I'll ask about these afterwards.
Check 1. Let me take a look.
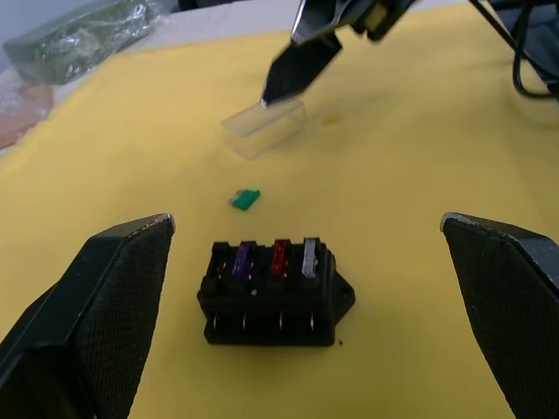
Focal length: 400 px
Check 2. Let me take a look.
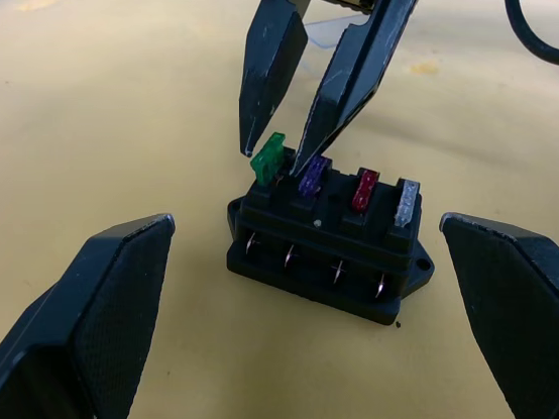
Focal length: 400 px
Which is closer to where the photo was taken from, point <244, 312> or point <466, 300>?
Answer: Point <466, 300>.
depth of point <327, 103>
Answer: 13.1 cm.
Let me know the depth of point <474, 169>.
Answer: 20.2 cm.
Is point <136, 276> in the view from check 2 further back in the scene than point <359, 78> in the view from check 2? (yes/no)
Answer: No.
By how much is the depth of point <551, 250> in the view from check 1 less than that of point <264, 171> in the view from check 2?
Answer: 6.6 cm.
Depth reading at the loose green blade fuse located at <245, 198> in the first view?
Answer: 27.6 cm.
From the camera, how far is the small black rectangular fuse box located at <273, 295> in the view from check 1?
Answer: 17.7 cm.
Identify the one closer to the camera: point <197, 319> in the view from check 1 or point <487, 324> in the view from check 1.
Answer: Point <487, 324> in the view from check 1.
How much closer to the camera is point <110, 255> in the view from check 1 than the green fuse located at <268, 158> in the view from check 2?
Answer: 6.8 cm.
